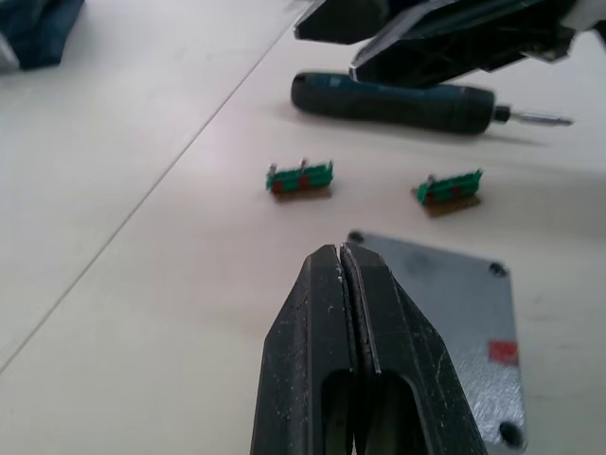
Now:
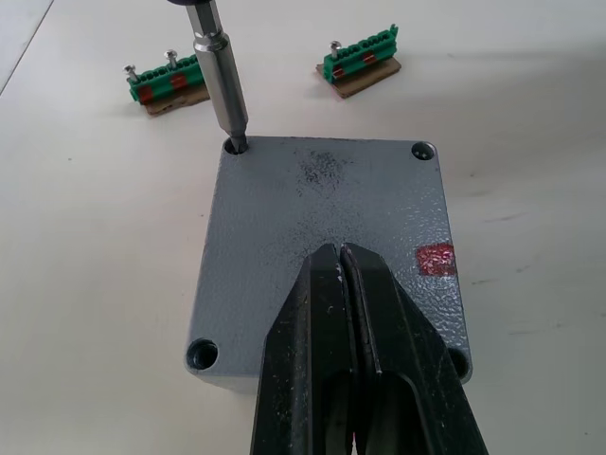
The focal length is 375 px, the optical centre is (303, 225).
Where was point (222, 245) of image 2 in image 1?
hidden
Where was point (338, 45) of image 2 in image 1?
[433, 178]
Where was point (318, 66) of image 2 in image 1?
[413, 190]
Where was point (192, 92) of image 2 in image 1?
[311, 191]
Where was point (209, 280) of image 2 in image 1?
hidden
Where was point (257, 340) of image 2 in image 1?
hidden
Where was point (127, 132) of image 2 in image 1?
[257, 211]
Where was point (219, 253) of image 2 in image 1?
hidden
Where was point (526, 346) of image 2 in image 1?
out of view
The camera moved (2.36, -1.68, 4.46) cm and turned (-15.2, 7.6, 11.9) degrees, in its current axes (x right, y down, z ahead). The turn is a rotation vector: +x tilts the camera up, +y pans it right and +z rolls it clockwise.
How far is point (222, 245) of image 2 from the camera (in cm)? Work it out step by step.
Match in image 1: hidden, so can't triangulate
Depth by eye ≈ 10.4 cm
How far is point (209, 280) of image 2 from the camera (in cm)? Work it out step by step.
Match in image 1: hidden, so can't triangulate
Depth by eye ≈ 9.9 cm
